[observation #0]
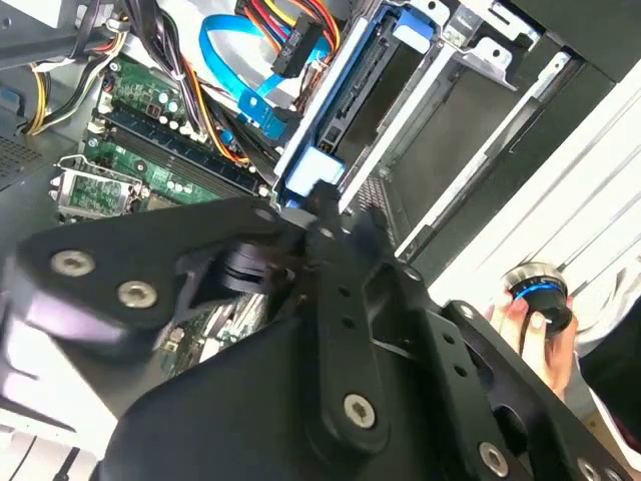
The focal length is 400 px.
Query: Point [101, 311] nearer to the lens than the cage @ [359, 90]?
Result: Yep.
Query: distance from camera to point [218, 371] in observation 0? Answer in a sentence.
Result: Looking through the camera, point [218, 371] in observation 0 is about 0.067 meters away.
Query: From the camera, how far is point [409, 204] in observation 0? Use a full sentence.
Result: The camera's distance to point [409, 204] in observation 0 comes out to 0.294 meters.
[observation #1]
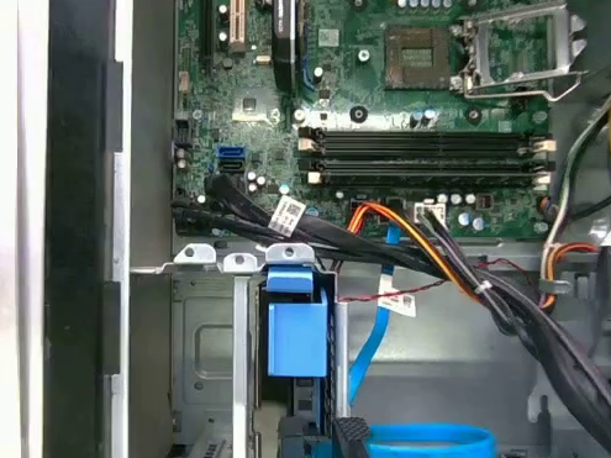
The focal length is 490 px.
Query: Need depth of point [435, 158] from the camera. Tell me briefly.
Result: The camera is separated from point [435, 158] by 0.315 meters.
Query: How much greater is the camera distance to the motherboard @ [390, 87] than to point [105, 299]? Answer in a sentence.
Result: Along the optical axis, the motherboard @ [390, 87] is offset behind point [105, 299] by 0.165 meters.
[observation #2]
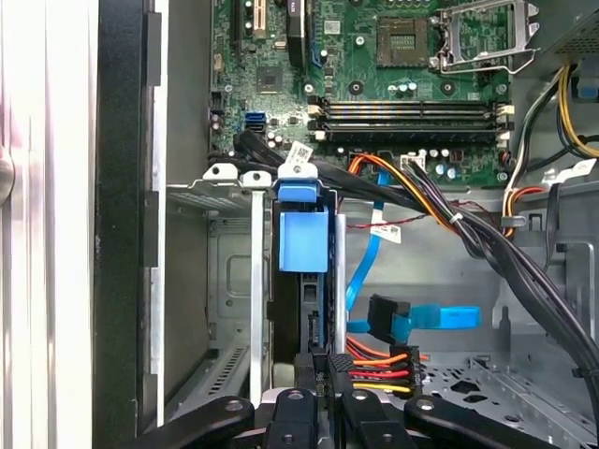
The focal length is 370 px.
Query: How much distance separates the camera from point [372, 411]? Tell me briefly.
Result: The camera's distance to point [372, 411] comes out to 0.105 meters.
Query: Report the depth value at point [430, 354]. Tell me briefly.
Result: The distance between the lens and point [430, 354] is 0.317 meters.
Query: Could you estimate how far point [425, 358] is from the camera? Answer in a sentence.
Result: Seen from the camera, point [425, 358] lies at a depth of 0.315 meters.
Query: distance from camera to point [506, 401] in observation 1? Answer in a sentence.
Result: The distance between the lens and point [506, 401] in observation 1 is 0.333 meters.
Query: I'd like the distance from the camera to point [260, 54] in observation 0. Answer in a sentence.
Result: Point [260, 54] in observation 0 has a depth from the camera of 0.324 meters.
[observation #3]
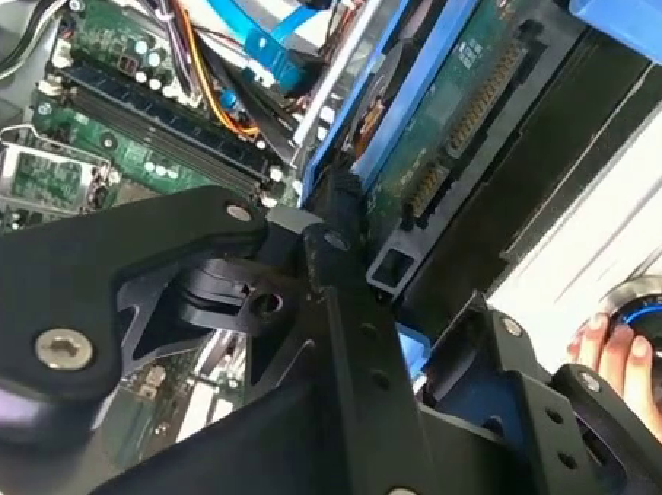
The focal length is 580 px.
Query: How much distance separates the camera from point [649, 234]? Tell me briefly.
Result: The depth of point [649, 234] is 0.423 meters.
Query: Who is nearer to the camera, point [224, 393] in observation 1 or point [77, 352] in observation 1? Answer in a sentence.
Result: Between point [224, 393] in observation 1 and point [77, 352] in observation 1, the one that comes first in depth is point [77, 352] in observation 1.
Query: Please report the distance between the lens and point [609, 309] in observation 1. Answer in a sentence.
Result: The distance between the lens and point [609, 309] in observation 1 is 0.263 meters.
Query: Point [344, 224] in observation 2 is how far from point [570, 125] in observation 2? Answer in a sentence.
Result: The distance separating point [570, 125] in observation 2 and point [344, 224] in observation 2 is roughly 0.218 meters.
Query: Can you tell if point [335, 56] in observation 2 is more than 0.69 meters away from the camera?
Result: Nope.
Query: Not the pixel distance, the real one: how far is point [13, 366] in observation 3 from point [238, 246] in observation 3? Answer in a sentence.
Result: distance from point [13, 366] in observation 3 to point [238, 246] in observation 3 is roughly 0.050 meters
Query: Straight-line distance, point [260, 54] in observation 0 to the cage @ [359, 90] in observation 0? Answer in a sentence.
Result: From point [260, 54] in observation 0 to the cage @ [359, 90] in observation 0 it is 0.169 meters.
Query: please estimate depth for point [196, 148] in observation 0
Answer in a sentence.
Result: From the lens, point [196, 148] in observation 0 is about 0.332 meters away.
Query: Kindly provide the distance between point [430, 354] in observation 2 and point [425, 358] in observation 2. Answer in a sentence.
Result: Going straight from point [430, 354] in observation 2 to point [425, 358] in observation 2 covers 0.007 meters.
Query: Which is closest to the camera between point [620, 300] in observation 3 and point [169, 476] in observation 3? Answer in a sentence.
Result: In the depth comparison of point [620, 300] in observation 3 and point [169, 476] in observation 3, the closer one is point [169, 476] in observation 3.
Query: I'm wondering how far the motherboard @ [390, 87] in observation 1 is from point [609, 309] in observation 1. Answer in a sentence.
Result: distance from point [609, 309] in observation 1 to the motherboard @ [390, 87] in observation 1 is roughly 0.184 meters
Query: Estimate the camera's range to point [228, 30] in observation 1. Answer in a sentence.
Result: Relative to the camera, point [228, 30] in observation 1 sits at a depth of 0.323 meters.
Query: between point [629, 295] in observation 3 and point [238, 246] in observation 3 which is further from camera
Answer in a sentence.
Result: Measured from the camera, the farther of point [629, 295] in observation 3 and point [238, 246] in observation 3 is point [629, 295] in observation 3.
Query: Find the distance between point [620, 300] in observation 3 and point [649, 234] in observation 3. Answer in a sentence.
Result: The estimated distance from point [649, 234] in observation 3 to point [620, 300] in observation 3 is 0.055 meters.
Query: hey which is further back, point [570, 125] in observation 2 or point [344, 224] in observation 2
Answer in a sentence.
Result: Of point [570, 125] in observation 2 and point [344, 224] in observation 2, the more remote from the camera is point [570, 125] in observation 2.
